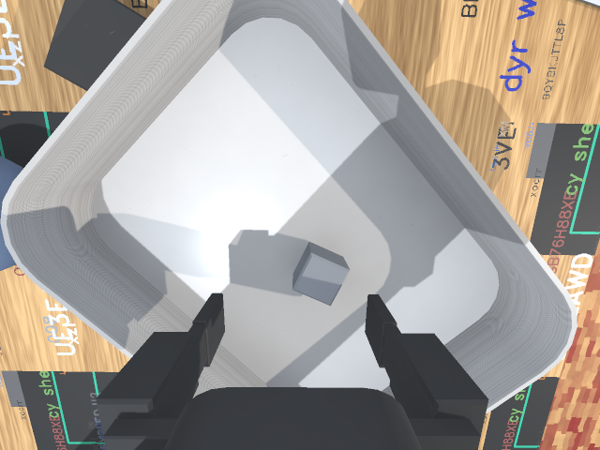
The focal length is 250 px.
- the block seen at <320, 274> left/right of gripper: right
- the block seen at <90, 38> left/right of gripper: left
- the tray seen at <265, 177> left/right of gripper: left
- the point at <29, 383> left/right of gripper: left
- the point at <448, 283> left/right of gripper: right
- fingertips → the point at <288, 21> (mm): 159
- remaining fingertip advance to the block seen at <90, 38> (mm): 6
